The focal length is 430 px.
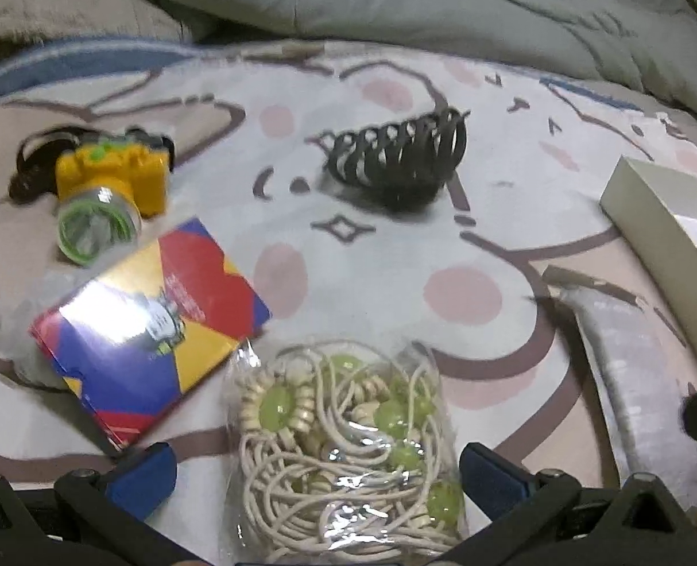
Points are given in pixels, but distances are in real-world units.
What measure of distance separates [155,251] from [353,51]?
318 mm

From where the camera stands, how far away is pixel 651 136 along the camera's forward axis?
477 millimetres

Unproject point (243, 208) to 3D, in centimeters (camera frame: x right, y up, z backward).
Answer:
(-6.3, 4.7, -25.7)

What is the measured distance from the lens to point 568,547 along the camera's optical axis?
57 millimetres

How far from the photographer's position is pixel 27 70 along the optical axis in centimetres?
33.2

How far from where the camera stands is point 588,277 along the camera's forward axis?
23.0 centimetres

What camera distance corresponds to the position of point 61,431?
5.55 inches

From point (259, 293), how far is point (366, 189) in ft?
0.372

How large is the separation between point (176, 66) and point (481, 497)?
1.440ft

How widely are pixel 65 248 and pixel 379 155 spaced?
0.191 meters

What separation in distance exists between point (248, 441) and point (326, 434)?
24 millimetres

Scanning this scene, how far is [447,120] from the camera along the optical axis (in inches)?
9.99

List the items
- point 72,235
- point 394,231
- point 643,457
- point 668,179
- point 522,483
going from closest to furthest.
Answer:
point 522,483, point 643,457, point 72,235, point 394,231, point 668,179

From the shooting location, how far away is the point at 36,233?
217 mm

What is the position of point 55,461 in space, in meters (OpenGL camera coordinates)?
(-0.117, -0.067, -0.131)

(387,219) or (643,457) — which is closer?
(643,457)

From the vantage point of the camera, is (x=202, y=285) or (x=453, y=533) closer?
(x=453, y=533)

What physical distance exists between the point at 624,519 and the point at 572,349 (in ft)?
0.497

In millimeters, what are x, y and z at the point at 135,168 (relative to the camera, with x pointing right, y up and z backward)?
(-124, 72, -227)

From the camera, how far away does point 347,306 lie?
0.207 m

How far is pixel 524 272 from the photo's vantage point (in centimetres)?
24.0

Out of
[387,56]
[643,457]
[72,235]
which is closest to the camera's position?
[643,457]

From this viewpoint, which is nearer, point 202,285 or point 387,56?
point 202,285
